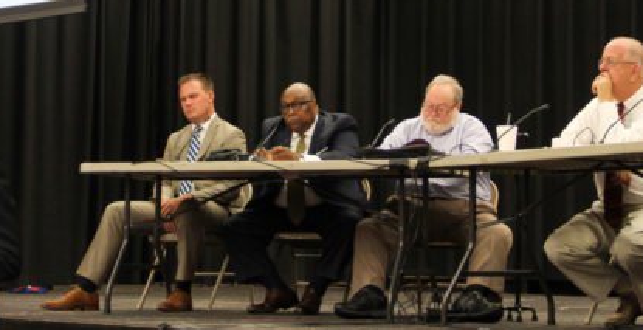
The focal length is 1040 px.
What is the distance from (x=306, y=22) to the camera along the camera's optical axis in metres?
7.06

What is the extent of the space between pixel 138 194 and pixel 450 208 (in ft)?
11.9

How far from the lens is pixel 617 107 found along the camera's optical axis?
3504 mm

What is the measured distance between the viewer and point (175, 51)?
7.26 m

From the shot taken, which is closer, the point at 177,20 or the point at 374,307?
the point at 374,307

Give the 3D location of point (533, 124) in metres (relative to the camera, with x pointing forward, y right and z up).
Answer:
(6.64, 1.36, 0.26)

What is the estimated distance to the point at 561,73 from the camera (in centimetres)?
643

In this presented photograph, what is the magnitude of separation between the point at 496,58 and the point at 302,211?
116 inches

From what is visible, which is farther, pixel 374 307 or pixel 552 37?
pixel 552 37

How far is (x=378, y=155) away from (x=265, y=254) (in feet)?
2.76

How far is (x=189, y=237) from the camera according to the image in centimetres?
424

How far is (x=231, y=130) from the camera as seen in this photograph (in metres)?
4.64

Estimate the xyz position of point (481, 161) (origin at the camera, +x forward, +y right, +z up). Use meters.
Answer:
(3.17, 0.49, 0.01)

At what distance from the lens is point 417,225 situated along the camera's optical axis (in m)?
3.86

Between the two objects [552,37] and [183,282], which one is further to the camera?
[552,37]

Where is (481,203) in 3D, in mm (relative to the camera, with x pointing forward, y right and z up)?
(4037, 622, -151)

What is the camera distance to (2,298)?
5493 millimetres

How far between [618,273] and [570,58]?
304 cm

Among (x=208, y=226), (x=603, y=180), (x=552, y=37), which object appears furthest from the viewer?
(x=552, y=37)

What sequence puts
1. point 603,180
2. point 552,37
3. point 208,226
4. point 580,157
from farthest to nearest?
point 552,37, point 208,226, point 603,180, point 580,157

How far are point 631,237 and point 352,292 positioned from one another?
106 cm

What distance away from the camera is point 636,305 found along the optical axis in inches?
137

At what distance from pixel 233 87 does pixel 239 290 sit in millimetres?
1440
